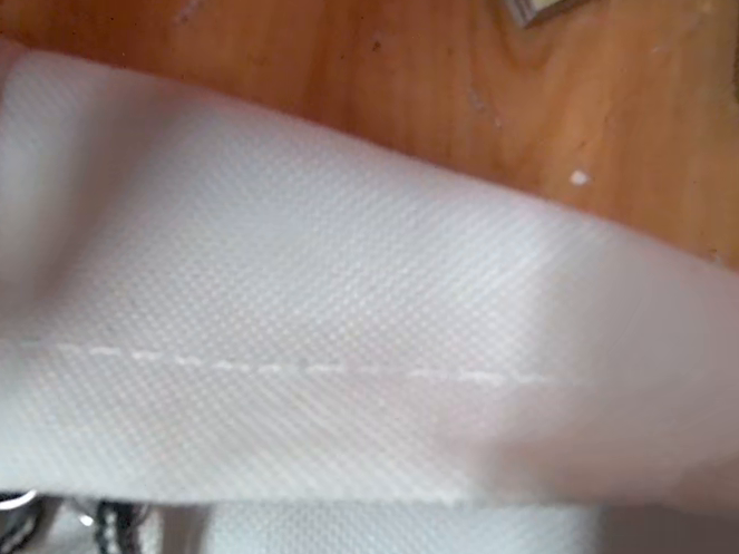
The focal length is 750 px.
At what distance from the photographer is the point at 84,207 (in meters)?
0.088

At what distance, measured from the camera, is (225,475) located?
0.081 m

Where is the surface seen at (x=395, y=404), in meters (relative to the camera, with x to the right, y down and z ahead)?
(0.002, 0.013, 0.083)

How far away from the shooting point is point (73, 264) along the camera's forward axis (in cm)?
8.6

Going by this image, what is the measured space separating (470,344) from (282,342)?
0.021 m

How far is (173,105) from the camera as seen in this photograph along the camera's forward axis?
95mm

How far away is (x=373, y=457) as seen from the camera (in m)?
0.082

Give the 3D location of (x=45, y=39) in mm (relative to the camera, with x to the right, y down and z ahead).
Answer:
(-51, -34, 115)

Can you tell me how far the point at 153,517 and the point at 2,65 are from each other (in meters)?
0.057

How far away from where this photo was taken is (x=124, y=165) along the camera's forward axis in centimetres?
9.0

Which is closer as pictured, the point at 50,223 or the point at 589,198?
the point at 50,223

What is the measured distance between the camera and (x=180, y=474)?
0.081 m

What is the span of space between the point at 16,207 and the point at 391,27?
0.071 meters

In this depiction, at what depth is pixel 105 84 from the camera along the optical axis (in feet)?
0.311

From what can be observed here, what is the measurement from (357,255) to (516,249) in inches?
0.72

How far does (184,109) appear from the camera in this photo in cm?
9.5

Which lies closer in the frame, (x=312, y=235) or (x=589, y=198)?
(x=312, y=235)

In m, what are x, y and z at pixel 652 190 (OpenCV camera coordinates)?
(0.049, -0.014, 0.139)

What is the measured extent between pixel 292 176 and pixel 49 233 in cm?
3.0

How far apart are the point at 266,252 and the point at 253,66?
47 millimetres
